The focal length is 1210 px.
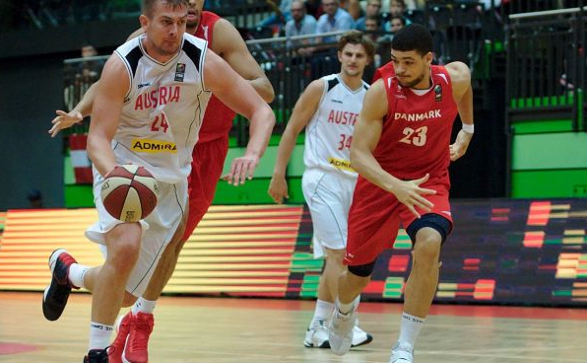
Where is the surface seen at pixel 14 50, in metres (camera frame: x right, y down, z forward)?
(-5.96, -2.78, 25.86)

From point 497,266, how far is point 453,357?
17.6 feet

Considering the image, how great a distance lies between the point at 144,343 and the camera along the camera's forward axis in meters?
7.26

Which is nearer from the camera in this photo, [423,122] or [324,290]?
[423,122]

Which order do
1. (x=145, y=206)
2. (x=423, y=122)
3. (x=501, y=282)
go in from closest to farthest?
(x=145, y=206) < (x=423, y=122) < (x=501, y=282)

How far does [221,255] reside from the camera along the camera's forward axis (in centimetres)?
1547

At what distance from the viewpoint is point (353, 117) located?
966 cm

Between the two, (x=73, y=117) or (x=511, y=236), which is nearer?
(x=73, y=117)

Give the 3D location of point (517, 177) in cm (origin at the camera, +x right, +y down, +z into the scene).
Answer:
(293, -6, 1587)

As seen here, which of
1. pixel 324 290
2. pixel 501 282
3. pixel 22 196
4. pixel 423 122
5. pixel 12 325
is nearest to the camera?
pixel 423 122

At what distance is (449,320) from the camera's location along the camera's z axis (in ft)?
37.4

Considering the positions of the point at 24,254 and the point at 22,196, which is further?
the point at 22,196

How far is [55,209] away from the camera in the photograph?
17.0m

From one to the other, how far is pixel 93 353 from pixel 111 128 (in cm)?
117

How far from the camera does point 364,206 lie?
7710mm

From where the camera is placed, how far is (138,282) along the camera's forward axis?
22.9 feet

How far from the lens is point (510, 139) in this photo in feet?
52.6

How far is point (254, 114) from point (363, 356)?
2.37 metres

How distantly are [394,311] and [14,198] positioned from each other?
16.2 metres

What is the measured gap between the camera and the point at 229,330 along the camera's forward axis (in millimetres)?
10281

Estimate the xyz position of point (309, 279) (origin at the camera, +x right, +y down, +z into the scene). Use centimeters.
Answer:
(20, 118, 1463)

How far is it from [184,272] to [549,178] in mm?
4867

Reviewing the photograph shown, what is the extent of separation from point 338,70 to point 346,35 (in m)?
7.60
